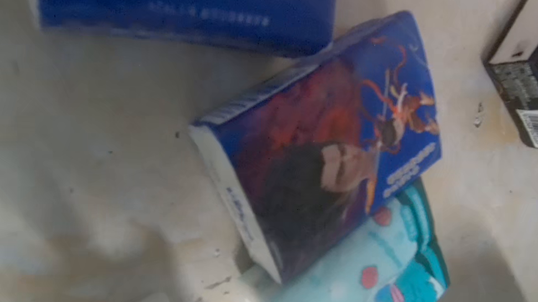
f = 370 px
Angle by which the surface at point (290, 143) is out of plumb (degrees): 83
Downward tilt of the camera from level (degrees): 60
